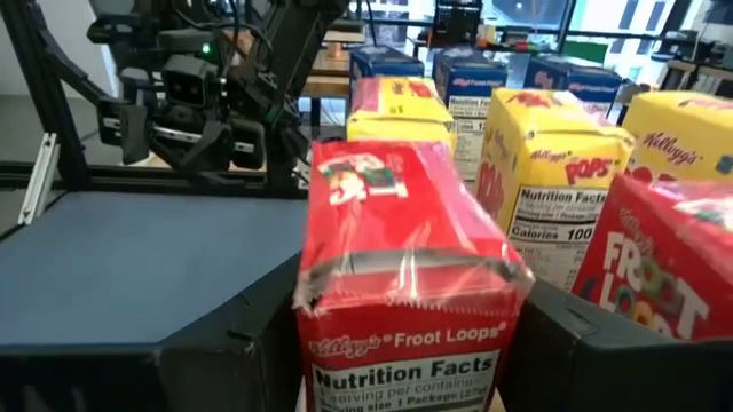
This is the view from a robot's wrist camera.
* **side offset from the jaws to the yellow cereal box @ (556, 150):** 62 mm to the right
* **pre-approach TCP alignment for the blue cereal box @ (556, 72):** 138 mm to the right, 50 mm up
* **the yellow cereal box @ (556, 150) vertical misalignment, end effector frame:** 25 mm up
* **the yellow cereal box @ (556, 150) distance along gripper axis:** 44 mm
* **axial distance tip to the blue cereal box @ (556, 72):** 211 mm
